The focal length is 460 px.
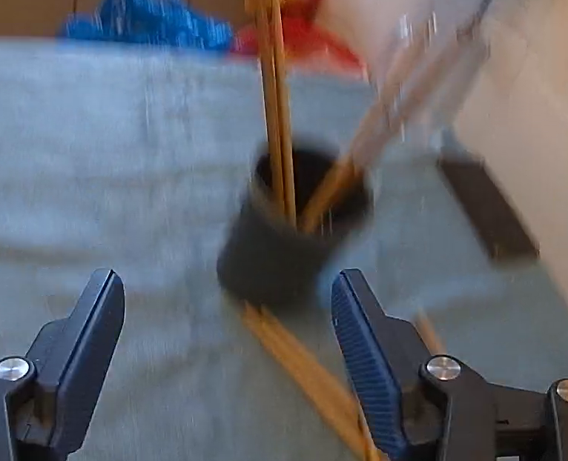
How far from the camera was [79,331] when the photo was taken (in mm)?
87

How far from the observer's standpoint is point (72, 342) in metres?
0.084

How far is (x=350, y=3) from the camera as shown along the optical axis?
105.9 cm

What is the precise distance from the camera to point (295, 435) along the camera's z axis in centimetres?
27.0

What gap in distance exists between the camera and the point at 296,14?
118.7 cm

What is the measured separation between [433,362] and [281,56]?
0.224 m

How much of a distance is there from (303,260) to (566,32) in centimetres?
55.2

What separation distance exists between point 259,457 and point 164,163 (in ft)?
0.857

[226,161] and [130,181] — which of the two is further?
[226,161]

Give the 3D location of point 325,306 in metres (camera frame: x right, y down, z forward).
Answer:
(0.033, 0.059, 0.347)

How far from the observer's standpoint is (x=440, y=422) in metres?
0.073

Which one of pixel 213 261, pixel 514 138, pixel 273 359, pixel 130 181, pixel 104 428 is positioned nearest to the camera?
pixel 104 428

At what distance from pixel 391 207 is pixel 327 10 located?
0.927m

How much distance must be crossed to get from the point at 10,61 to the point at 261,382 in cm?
43.0

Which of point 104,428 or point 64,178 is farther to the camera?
point 64,178

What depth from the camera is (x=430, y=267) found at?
0.411 metres

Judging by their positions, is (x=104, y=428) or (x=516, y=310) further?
(x=516, y=310)

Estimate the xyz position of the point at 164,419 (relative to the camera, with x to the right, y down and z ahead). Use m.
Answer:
(-0.068, 0.116, 0.251)

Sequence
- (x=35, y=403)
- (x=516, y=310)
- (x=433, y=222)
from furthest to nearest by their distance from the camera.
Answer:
1. (x=433, y=222)
2. (x=516, y=310)
3. (x=35, y=403)

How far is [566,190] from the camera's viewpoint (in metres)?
0.565

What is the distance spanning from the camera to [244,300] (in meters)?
0.318

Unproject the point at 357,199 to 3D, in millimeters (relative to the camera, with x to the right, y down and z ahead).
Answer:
(49, -20, 299)

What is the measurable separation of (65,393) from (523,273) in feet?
1.578
